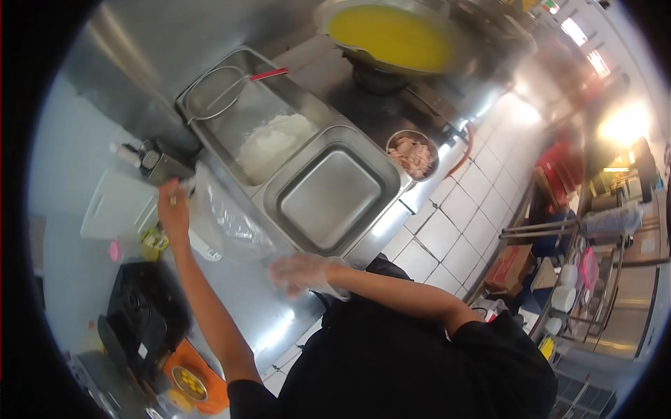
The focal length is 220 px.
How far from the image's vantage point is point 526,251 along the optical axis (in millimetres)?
1202

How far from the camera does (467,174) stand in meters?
1.645

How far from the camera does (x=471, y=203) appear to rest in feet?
5.259

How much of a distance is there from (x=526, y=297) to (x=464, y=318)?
1394 millimetres

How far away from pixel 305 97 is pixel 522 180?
204.1cm

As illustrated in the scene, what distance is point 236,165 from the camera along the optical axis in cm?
59.4

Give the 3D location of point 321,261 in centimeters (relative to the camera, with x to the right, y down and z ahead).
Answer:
(-6.9, 9.9, 38.2)

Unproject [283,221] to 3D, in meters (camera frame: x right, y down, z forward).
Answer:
(-0.205, 0.036, 0.554)

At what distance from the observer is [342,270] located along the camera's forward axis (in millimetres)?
376

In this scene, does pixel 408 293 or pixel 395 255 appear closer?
pixel 408 293

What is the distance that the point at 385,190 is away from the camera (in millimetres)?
619

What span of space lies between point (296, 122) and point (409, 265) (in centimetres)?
119.4

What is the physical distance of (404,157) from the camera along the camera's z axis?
63.3cm

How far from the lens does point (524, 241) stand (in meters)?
1.294

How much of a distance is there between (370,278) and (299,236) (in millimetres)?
264

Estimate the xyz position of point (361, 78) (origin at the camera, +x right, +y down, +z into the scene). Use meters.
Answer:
(0.009, -0.495, 0.715)

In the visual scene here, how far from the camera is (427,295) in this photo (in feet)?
1.172

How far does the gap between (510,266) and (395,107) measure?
1.381 meters

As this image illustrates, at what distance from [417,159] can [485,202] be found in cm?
136.2
